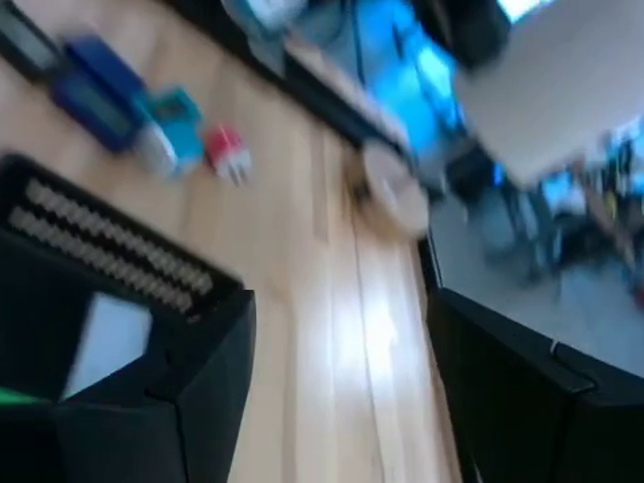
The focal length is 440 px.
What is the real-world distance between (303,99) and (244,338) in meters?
0.527

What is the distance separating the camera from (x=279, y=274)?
40.1 centimetres

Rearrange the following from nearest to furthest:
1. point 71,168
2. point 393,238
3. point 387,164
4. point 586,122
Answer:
point 71,168 → point 586,122 → point 393,238 → point 387,164

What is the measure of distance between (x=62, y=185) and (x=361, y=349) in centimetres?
30.6

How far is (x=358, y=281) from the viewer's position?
1.606ft

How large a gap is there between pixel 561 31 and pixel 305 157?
0.944ft

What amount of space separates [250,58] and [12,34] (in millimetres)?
269

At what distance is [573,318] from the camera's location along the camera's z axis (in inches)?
163.56

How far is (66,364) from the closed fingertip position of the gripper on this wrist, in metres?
0.204

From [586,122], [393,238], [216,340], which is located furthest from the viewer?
[393,238]

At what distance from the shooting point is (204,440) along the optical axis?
0.223ft

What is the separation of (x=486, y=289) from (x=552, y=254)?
0.671 metres

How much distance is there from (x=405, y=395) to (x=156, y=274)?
0.297m

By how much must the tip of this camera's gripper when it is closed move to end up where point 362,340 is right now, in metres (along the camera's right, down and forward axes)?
(0.034, 0.082, 0.336)

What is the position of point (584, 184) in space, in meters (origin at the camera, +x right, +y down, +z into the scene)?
(1.857, -0.404, 3.112)

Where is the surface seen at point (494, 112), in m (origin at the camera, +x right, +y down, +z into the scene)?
(0.177, -0.133, 0.449)

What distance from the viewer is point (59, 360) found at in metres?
0.236

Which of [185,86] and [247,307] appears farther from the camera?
[185,86]

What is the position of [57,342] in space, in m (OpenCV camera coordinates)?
(-0.149, 0.057, 0.239)

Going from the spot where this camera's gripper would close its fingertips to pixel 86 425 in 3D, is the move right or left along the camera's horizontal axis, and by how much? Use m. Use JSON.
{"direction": "left", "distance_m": 0.028}

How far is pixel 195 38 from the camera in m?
0.481

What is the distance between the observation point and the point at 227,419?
0.262ft

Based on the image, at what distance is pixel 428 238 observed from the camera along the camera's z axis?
645mm

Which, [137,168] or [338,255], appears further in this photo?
[338,255]

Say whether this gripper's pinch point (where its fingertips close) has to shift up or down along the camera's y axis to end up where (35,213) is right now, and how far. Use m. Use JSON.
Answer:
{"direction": "up", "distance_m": 0.034}

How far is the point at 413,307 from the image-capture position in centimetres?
55.2
